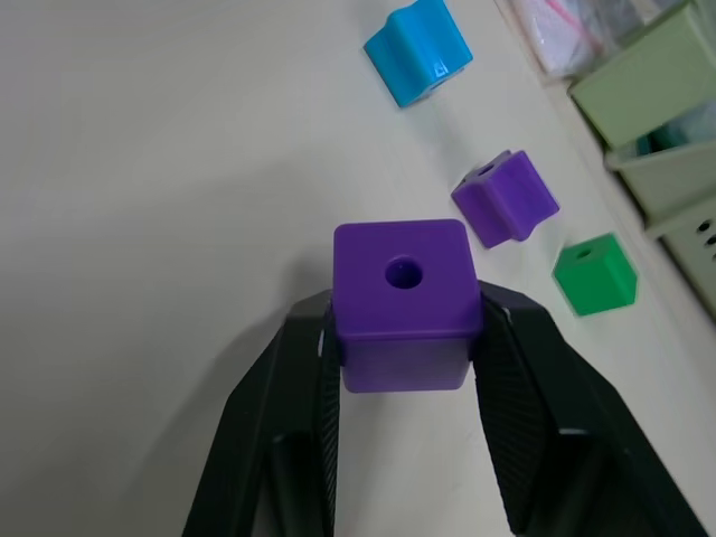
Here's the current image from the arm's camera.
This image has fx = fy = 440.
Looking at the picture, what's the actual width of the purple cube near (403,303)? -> 29mm
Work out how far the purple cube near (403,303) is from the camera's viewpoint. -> 86mm
